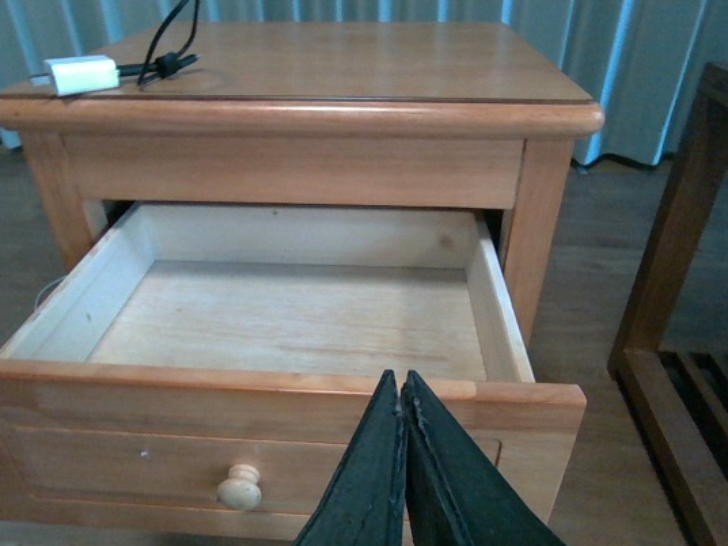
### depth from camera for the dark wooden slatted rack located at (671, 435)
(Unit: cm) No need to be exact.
70 centimetres.

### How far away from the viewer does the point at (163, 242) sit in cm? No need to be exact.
56 centimetres.

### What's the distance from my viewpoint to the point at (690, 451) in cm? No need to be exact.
67 centimetres.

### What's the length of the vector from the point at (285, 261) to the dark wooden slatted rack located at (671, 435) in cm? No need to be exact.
53 centimetres.

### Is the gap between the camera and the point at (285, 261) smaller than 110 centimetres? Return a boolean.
True

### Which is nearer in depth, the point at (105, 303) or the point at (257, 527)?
The point at (257, 527).

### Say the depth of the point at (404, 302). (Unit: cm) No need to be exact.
52 centimetres.

